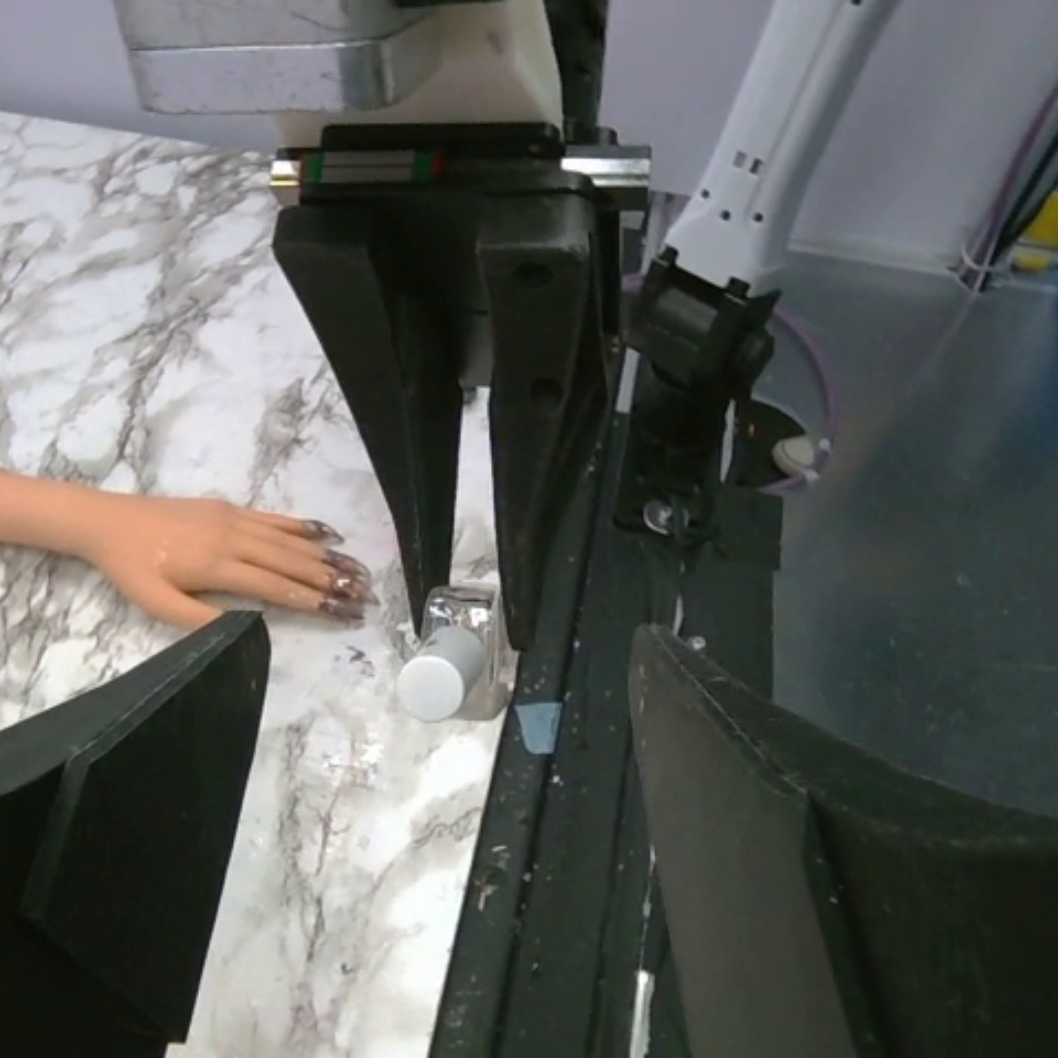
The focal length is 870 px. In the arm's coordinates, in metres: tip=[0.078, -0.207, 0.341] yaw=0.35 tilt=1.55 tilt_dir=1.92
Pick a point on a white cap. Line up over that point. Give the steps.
White cap: pixel (439, 673)
Spot straight below the gripper: (443, 1013)
Gap right in the picture ≈ -0.001 m
Gap up in the picture ≈ 0.018 m
Picture right, in the arm's axes = (cos(yaw), sin(yaw)) = (cos(0.35), sin(0.35)) = (0.939, 0.343)
Picture up, in the arm's axes = (-sin(yaw), cos(yaw)) = (-0.343, 0.939)
Move = gap right × picture right + gap up × picture up = -0.001 × (0.939, 0.343) + 0.018 × (-0.343, 0.939) = (-0.007, 0.017) m
Target = tip + move = (0.078, -0.207) + (-0.007, 0.017) = (0.071, -0.190) m
Distance to move = √((-0.007)² + 0.017²) = 0.018 m
Lined up before the move (within 0.02 m)? 0.018 < 0.02, so yes
